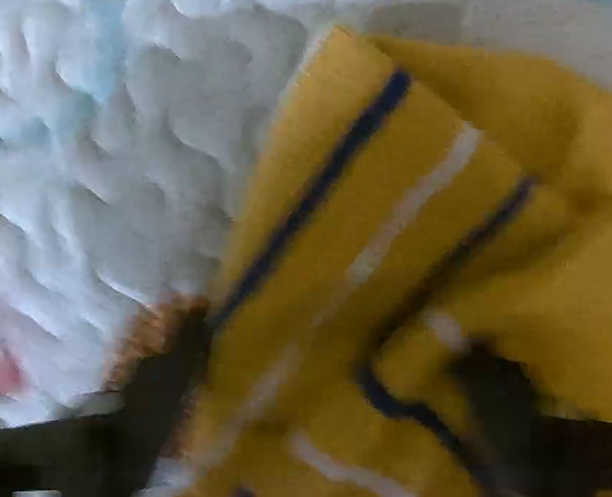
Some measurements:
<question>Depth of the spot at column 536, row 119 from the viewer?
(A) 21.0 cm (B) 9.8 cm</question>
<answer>(B) 9.8 cm</answer>
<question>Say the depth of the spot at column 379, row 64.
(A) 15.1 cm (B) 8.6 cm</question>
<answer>(B) 8.6 cm</answer>
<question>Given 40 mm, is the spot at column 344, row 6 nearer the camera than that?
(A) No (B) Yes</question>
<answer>(A) No</answer>
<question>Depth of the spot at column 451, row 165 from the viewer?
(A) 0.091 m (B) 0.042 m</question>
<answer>(A) 0.091 m</answer>
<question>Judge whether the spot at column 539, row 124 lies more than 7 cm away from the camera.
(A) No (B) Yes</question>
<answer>(B) Yes</answer>
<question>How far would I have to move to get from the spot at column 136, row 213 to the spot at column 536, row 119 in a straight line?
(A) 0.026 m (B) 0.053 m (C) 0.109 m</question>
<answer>(C) 0.109 m</answer>
